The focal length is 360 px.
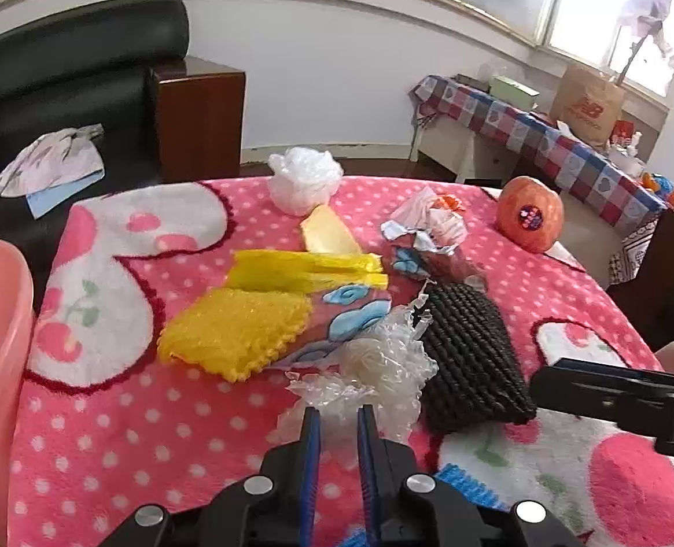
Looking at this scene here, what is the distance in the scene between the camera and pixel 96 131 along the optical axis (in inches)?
32.81

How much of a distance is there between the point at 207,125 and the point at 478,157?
1.42 meters

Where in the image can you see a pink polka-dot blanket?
(122,428)

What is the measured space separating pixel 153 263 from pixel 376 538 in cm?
23.6

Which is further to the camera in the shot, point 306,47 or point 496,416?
point 306,47

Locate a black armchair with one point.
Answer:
(76,74)

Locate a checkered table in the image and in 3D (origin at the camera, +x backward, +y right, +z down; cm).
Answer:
(533, 132), at (-124.4, 80.1, -61.9)

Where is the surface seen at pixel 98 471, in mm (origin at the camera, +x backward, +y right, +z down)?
(-121, -114, 88)

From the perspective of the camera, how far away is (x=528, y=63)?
1788 millimetres

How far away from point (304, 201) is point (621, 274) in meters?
1.26

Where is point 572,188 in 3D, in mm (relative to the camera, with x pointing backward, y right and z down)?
(-1146, 902, -368)

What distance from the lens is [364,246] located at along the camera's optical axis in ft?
0.96

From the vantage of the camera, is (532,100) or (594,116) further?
(532,100)

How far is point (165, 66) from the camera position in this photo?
0.74 meters

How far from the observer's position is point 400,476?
7.9 centimetres

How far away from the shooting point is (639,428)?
92mm

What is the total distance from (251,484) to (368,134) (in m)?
1.89

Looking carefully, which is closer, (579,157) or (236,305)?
(236,305)

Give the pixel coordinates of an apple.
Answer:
[530, 213]

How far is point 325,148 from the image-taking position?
5.645ft

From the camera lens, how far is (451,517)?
59 mm

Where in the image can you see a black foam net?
(469, 357)

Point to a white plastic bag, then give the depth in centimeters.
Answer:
[305,179], 27.1 centimeters
